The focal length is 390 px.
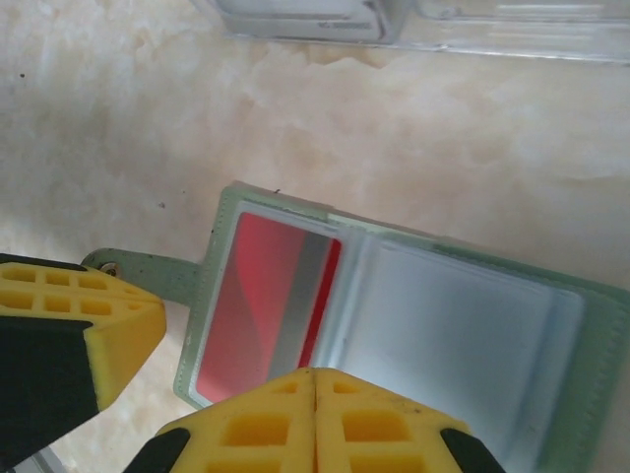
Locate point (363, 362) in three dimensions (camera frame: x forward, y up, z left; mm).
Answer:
(137, -43, -17)

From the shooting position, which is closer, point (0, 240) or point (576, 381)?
point (576, 381)

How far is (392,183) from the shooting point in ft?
0.48

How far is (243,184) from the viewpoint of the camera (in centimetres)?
18.3

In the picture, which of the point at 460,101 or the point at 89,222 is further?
the point at 89,222

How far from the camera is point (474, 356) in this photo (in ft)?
0.39

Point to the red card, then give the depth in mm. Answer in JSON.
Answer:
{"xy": [256, 296], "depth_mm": 164}

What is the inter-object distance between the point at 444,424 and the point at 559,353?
62 mm

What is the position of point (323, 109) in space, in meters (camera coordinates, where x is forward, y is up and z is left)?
(0.164, 0.055, -0.003)

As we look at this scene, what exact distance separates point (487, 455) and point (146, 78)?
251 millimetres

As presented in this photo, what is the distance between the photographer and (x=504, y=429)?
111 mm

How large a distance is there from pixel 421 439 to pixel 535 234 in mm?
86

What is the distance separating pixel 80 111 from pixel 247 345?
0.703 feet

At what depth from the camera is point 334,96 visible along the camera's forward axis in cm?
16.2

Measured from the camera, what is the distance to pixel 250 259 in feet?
0.55

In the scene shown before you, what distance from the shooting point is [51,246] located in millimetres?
268

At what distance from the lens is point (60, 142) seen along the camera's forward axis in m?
0.28

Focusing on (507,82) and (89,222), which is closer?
(507,82)
